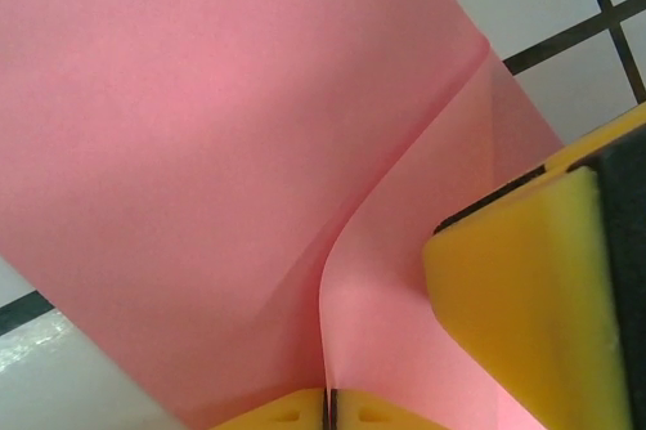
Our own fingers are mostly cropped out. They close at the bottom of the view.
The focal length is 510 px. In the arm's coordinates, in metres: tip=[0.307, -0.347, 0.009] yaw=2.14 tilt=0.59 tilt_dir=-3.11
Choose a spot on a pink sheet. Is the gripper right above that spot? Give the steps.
Pink sheet: pixel (214, 126)
Going straight down, the gripper lands at: (323, 409)
Gap right in the image ≈ -0.022 m
Gap up in the image ≈ 0.052 m
Image right, in the arm's axes = (cos(yaw), sin(yaw)) = (cos(2.14), sin(2.14)) = (-0.539, 0.842)
Image up, in the arm's axes = (-sin(yaw), cos(yaw)) = (-0.842, -0.539)
Move = gap right * image right + gap up * image up = -0.022 * (-0.539, 0.842) + 0.052 * (-0.842, -0.539) = (-0.032, -0.047) m
New position = tip + move = (0.307, -0.347) + (-0.032, -0.047) = (0.275, -0.394) m
Length of the move = sqrt((-0.032)^2 + (-0.047)^2) = 0.057 m
Lined up (within 0.02 m)? 0.057 >= 0.02, so no
